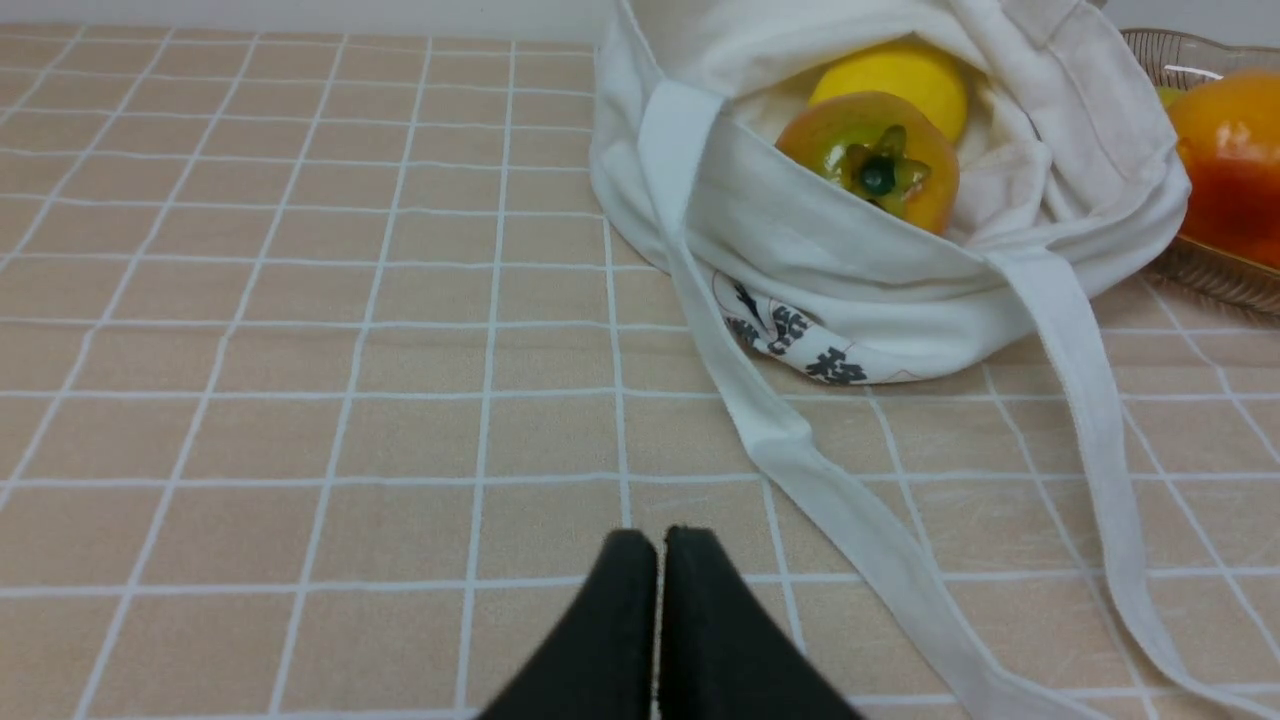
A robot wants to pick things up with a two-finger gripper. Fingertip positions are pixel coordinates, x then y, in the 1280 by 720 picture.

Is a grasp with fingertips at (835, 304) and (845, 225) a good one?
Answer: Yes

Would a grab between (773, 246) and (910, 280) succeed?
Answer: No

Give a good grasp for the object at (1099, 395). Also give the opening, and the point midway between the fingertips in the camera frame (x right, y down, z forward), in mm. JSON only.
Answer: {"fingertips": [[786, 565], [825, 414]], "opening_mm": 68, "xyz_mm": [54, 37, 298]}

